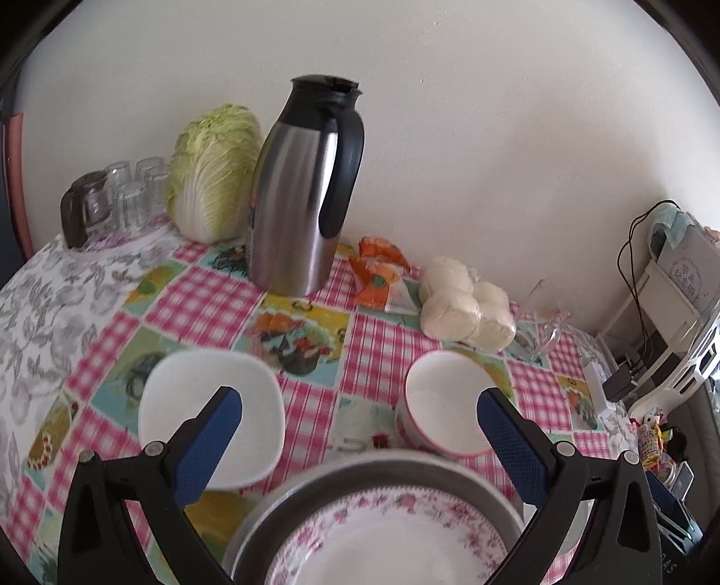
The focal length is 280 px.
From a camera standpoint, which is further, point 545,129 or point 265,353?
point 545,129

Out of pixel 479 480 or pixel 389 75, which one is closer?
pixel 479 480

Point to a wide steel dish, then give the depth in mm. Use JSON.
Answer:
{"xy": [404, 465], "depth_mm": 175}

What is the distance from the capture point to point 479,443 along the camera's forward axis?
0.205 m

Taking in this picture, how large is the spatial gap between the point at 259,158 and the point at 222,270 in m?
0.167

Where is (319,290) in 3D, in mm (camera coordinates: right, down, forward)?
(-57, -4, 384)

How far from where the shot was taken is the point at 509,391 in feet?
1.060

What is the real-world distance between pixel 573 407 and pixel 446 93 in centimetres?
54.9

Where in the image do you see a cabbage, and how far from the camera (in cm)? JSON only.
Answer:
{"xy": [208, 170], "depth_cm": 29.0}

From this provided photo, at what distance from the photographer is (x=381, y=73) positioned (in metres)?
0.341

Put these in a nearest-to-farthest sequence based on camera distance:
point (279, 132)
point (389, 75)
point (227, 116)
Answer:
point (279, 132) → point (227, 116) → point (389, 75)

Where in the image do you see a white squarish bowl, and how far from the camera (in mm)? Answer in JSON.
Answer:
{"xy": [254, 407], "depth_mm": 193}

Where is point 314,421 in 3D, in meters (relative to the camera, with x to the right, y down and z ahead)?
(-0.042, 0.120, 0.236)

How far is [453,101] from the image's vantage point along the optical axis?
35.6 cm

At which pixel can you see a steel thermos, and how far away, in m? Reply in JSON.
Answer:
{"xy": [300, 188], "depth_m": 0.276}

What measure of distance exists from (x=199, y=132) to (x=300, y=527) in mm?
403

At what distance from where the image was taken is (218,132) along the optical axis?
0.871 feet

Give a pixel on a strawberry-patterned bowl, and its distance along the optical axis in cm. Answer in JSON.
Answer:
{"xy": [442, 407], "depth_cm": 26.3}

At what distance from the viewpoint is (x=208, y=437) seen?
0.073 meters

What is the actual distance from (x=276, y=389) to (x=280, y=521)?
0.095m

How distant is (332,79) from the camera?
0.712 feet

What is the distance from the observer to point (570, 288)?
0.522 metres

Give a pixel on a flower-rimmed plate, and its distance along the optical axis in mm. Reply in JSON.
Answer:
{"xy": [382, 547], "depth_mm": 137}
